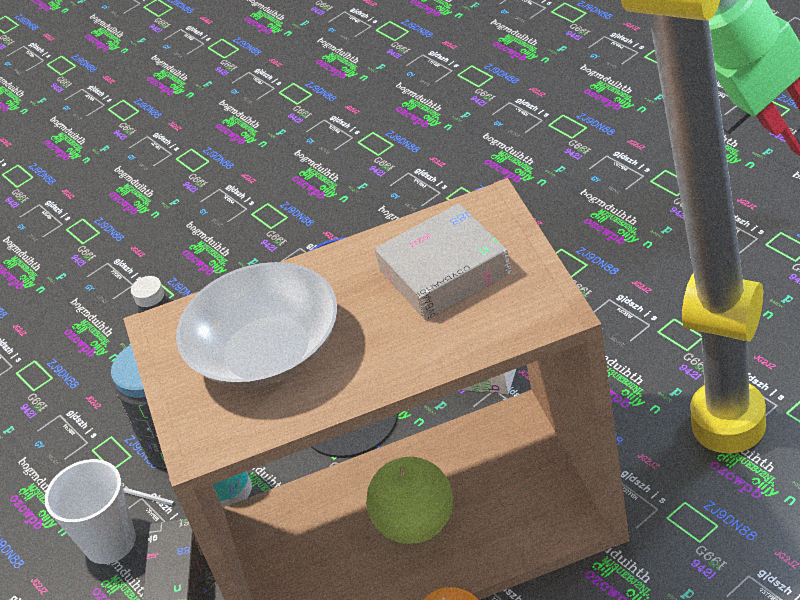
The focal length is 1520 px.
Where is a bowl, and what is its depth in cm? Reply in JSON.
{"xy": [257, 324], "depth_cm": 123.8}
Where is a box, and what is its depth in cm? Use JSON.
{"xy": [443, 261], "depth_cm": 121.6}
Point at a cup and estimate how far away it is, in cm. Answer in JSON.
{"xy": [87, 498], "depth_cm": 147.0}
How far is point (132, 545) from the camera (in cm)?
146.8
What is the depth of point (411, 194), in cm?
176.4
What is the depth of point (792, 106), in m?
1.750
